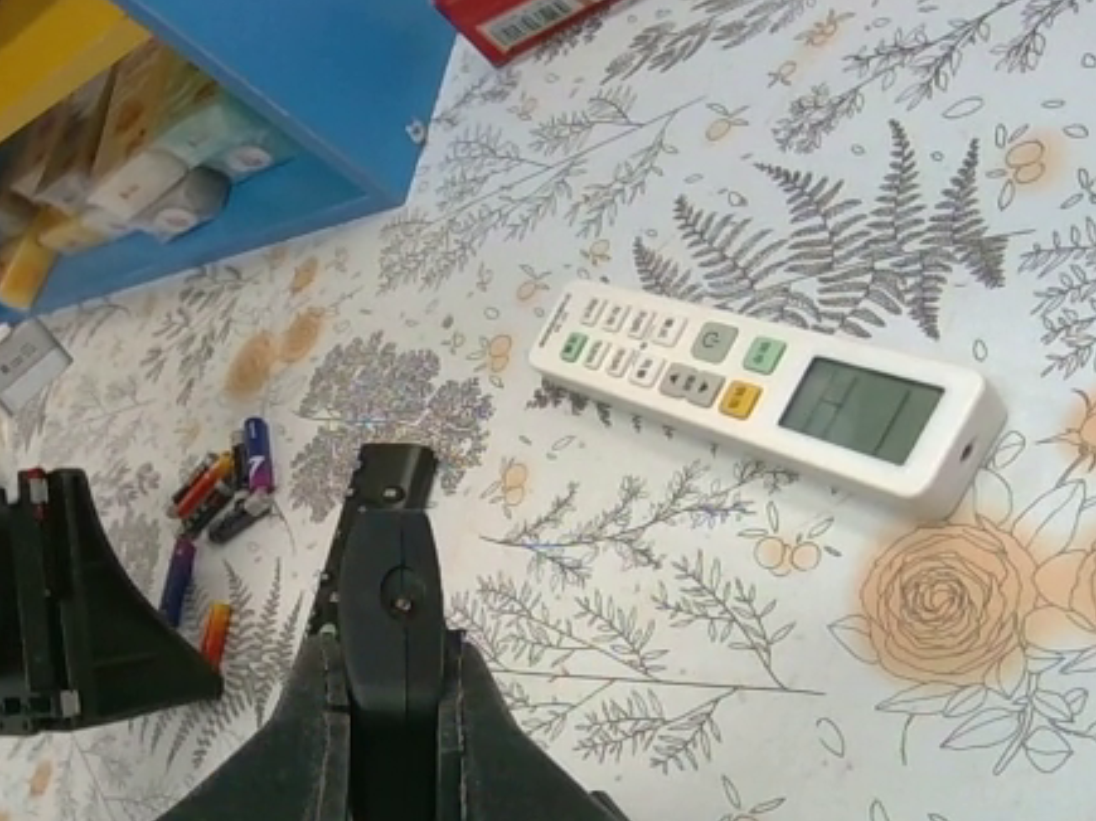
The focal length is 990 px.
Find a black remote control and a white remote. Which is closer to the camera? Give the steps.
Black remote control: at (391, 477), depth ≈ 38.4 cm
White remote: at (895, 426), depth ≈ 24.4 cm
Compare the depths: 24.4 < 38.4
Closer: white remote
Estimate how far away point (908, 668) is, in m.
0.24
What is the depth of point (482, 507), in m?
0.36
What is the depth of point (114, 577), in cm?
39.6
